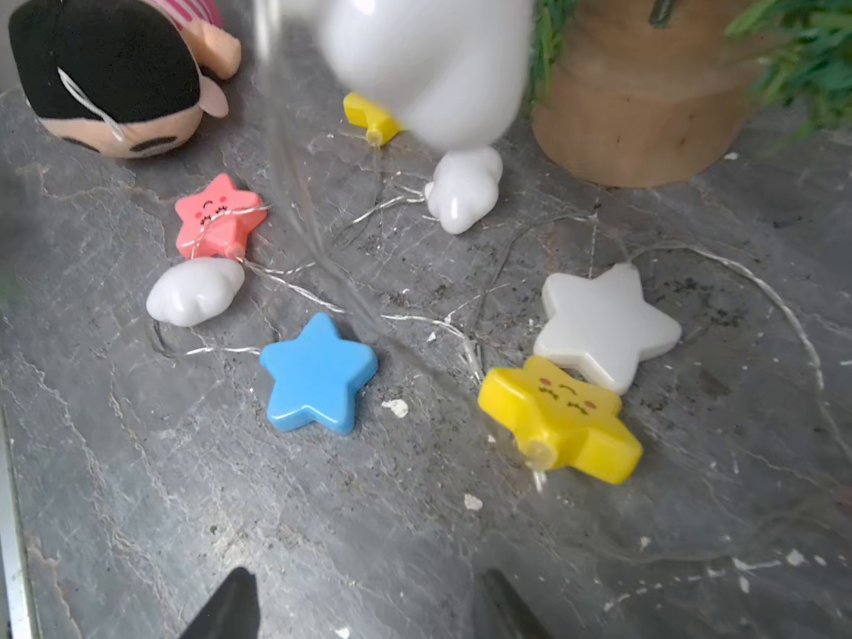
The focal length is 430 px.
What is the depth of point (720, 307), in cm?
19.6
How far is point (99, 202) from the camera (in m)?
0.320
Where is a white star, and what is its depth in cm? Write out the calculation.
Pixel: (602, 333)
Opposite edges: (581, 372), (634, 266)
Size in the image = sqrt((634 - 581)^2 + (372 - 266)^2) = 119 px
Physical size ≈ 5.4 cm
Depth = focal length * physical size / size in the image = 430 * 5.4 / 119 = 19.5 cm
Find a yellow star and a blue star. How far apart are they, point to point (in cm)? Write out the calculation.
Yellow star: at (558, 413), depth ≈ 16.2 cm
Blue star: at (318, 365), depth ≈ 20.9 cm
Gap in the image plane ≈ 9.7 cm
Depth gap = 20.9 - 16.2 = 4.7 cm
Total distance = sqrt(gap in the image plane^2 + depth gap^2) = sqrt(9.7^2 + 4.7^2) = 10.8 cm
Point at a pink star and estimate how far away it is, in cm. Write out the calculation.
Pixel: (223, 212)
Opposite edges: (178, 216), (266, 216)
Size in the image = 266 - 178 = 88 px
Physical size ≈ 5.4 cm
Depth = focal length * physical size / size in the image = 430 * 5.4 / 88 = 26.4 cm
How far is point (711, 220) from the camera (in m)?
0.215
